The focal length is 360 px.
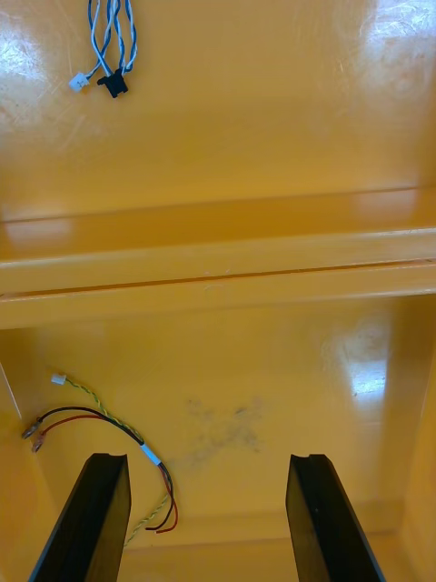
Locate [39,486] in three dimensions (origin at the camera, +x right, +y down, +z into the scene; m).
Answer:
(-0.136, 0.156, 0.283)

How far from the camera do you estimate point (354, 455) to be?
0.934 feet

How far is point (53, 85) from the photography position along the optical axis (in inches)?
6.93

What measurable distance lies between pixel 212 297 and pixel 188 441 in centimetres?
16.3

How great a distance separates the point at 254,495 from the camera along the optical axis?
0.980 feet

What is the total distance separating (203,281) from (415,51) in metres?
0.157

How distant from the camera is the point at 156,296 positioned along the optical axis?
0.155 meters

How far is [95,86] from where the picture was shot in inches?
6.96

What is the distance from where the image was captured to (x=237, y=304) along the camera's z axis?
0.158 meters

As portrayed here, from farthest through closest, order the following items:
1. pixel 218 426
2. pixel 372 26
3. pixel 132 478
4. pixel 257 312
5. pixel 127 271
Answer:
pixel 132 478, pixel 218 426, pixel 257 312, pixel 372 26, pixel 127 271

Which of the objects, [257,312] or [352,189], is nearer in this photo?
[352,189]

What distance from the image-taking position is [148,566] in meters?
0.314

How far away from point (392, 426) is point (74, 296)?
25.4 cm

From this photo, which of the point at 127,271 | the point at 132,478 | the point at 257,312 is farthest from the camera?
the point at 132,478

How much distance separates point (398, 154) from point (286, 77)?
0.242 ft

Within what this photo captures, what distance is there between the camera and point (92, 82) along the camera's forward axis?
0.176 meters

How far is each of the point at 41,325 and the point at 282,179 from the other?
14.4 centimetres

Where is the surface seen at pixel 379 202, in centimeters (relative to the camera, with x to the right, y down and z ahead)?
(8.9, -4.7, 18.8)

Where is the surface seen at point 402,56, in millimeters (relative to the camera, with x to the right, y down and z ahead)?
(96, -116, 176)

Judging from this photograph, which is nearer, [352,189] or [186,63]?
[186,63]

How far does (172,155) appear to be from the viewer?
0.191 metres

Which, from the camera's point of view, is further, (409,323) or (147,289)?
(409,323)

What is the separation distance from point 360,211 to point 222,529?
0.295 m
